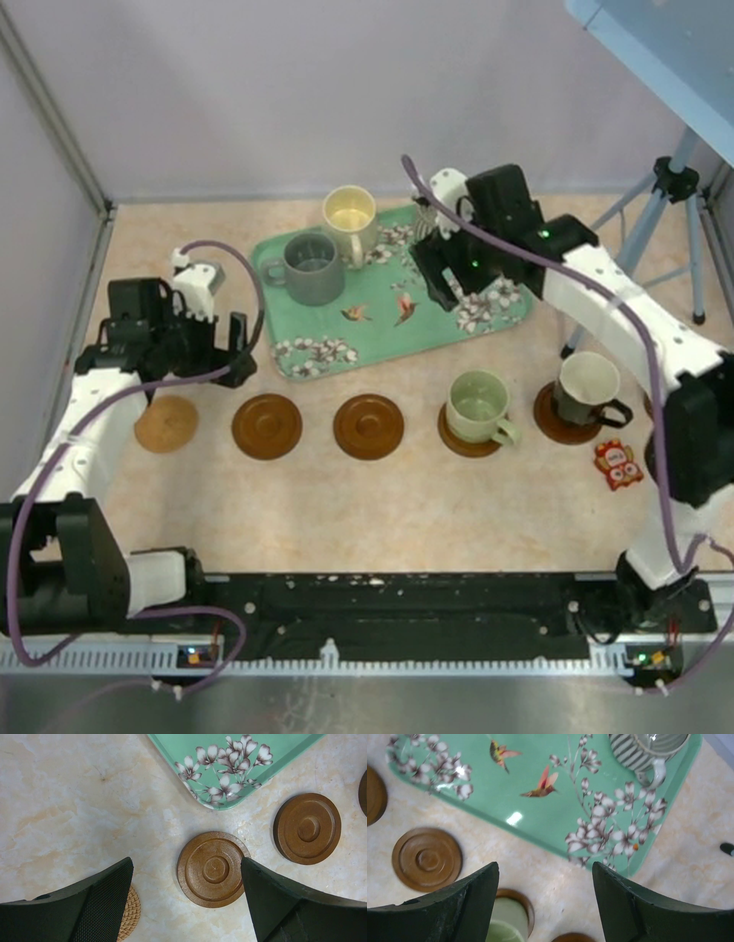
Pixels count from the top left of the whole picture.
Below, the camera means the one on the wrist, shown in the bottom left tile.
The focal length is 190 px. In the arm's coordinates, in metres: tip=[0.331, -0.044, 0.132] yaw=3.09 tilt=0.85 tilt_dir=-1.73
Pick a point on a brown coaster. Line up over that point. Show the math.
Brown coaster: at (213, 869)
Spot straight below the gripper: (176, 850)
Offset right in the picture ≈ 0.052 m
Offset up in the picture ≈ -0.028 m
Picture right, in the arm's axes = (cos(yaw), sin(yaw)) = (cos(3.09), sin(3.09)) = (-0.999, 0.052)
Picture up, in the arm's axes = (-sin(yaw), cos(yaw)) = (-0.052, -0.999)
Move = offset right × picture right + offset up × picture up = 0.052 × (-0.999, 0.052) + (-0.028) × (-0.052, -0.999) = (-0.050, 0.031) m
New position = tip + move = (0.331, -0.044) + (-0.050, 0.031) = (0.281, -0.013) m
Distance to move = √((-0.050)² + 0.031²) = 0.059 m
Lined up before moving (within 0.02 m)? 0.059 ≥ 0.02, so no
